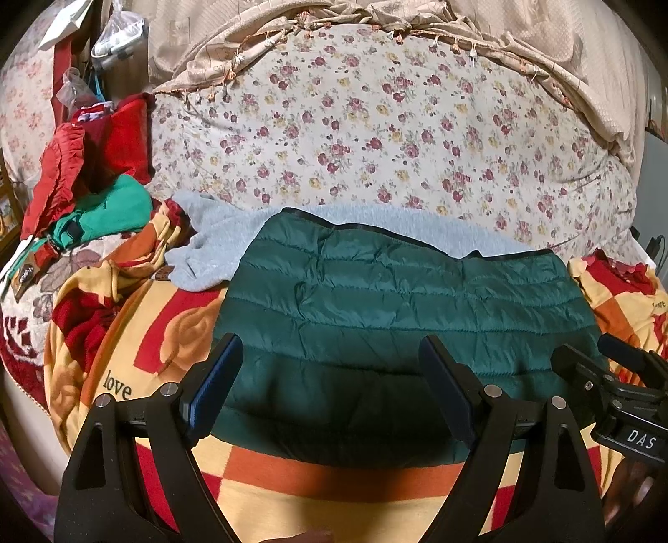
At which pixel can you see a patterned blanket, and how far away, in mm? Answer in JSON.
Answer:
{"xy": [292, 492], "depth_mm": 154}

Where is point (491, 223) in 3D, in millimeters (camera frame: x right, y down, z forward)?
(328, -104, 448)

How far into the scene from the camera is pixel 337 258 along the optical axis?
26.2 centimetres

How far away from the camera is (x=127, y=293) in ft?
1.059

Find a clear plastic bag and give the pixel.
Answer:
(121, 37)

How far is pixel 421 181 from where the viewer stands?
1.519ft

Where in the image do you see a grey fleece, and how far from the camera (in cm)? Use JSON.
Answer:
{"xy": [208, 259], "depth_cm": 41.1}

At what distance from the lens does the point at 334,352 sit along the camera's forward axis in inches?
6.93

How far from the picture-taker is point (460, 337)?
0.592 ft

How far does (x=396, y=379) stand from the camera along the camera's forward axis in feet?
0.524

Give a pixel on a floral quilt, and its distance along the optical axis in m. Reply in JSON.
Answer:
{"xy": [397, 138], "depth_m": 0.455}

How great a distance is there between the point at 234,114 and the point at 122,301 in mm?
479

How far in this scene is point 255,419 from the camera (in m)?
0.150

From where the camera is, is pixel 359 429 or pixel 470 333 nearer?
pixel 359 429

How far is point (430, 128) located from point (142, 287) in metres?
0.615

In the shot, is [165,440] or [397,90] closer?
[165,440]

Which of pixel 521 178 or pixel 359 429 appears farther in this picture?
pixel 521 178

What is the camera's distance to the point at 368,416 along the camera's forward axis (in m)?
0.146

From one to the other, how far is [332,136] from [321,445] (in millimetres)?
515

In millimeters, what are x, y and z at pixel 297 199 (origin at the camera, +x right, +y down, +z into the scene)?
(-67, -147, 496)

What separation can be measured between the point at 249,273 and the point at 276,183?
32.4 cm
